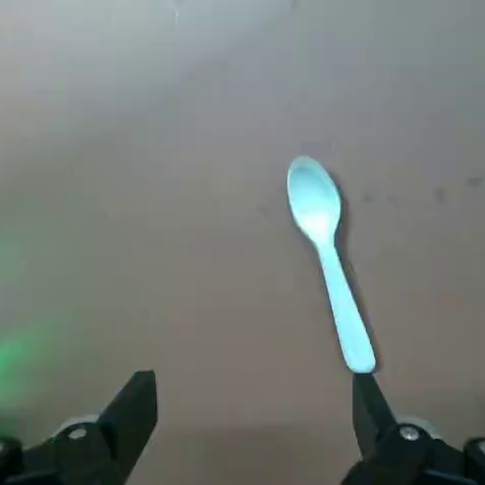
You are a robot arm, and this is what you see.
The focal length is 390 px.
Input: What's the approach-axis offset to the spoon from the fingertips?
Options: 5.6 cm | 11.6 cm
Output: 11.6 cm
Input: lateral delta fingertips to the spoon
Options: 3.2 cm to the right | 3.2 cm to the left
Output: 3.2 cm to the right
